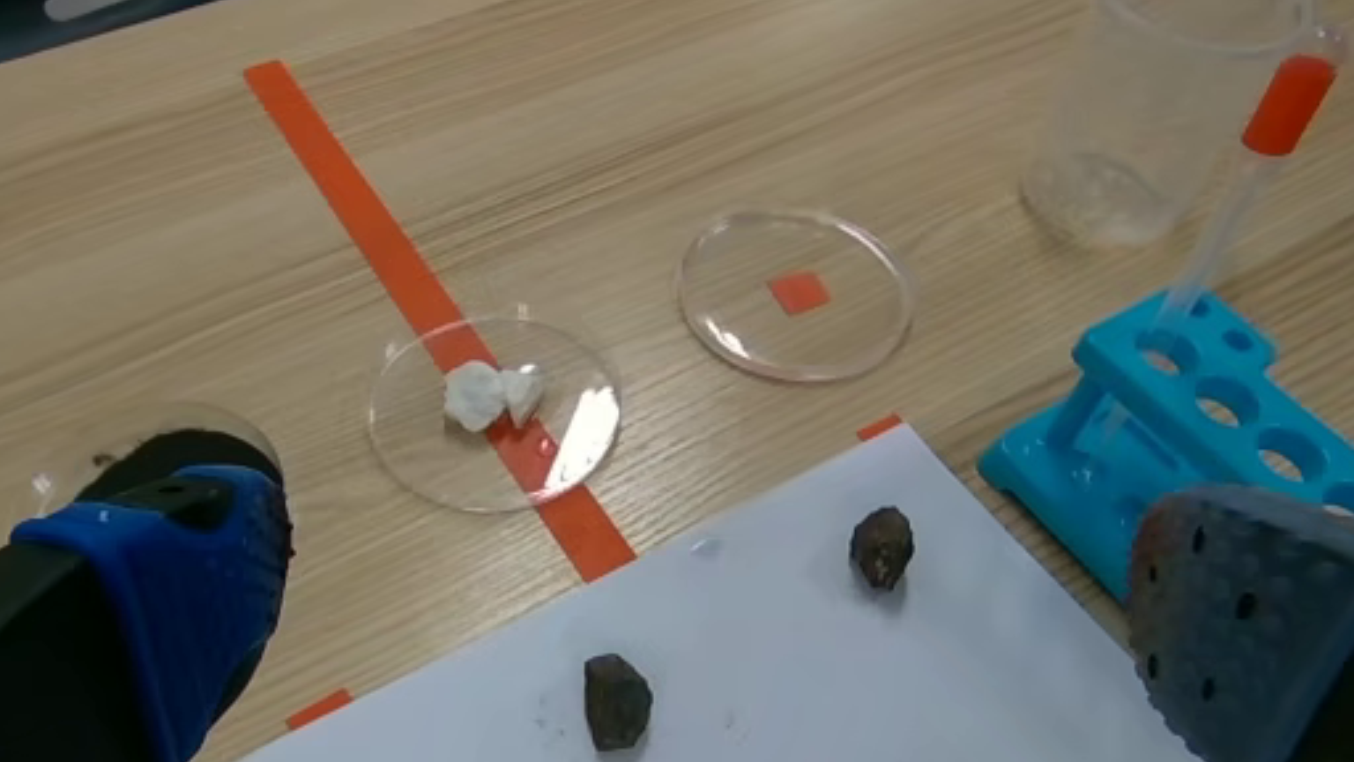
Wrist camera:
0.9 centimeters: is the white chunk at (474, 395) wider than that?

Yes.

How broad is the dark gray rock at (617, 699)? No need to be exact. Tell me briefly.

2 centimeters wide.

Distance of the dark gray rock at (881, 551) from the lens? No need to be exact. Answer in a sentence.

The depth is 32 centimeters.

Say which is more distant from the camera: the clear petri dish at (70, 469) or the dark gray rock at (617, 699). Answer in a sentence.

The clear petri dish is farther.

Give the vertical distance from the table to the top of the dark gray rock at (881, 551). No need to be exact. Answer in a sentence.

Its top is 2 centimeters up.

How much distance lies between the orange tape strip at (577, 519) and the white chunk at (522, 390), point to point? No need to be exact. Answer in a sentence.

My estimate is 5 centimeters.

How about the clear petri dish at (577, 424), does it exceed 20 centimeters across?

No.

